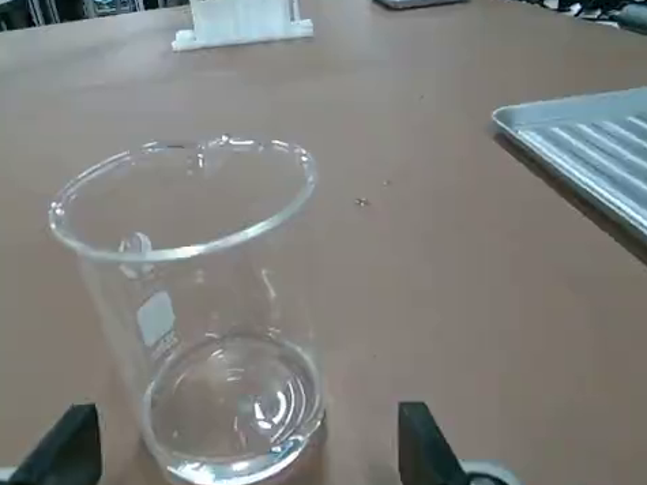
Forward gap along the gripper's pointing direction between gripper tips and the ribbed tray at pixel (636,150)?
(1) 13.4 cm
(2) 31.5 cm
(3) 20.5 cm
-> 3
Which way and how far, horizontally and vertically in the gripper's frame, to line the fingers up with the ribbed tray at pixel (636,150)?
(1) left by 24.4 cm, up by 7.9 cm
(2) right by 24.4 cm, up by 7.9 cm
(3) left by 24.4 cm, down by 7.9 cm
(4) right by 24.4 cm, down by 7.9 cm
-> 2
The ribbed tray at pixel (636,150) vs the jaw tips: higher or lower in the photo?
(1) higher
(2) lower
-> 1
